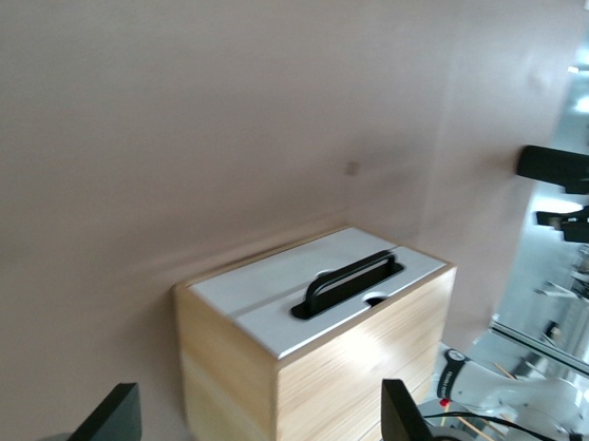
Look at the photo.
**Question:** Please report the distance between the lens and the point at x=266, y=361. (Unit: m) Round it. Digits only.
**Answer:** 0.40

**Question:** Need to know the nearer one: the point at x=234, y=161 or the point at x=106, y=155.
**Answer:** point at x=106, y=155

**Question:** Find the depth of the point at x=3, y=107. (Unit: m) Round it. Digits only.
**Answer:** 0.35

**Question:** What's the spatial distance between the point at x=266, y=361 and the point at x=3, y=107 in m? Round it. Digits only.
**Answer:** 0.33

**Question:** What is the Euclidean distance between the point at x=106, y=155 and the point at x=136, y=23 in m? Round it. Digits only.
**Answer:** 0.13

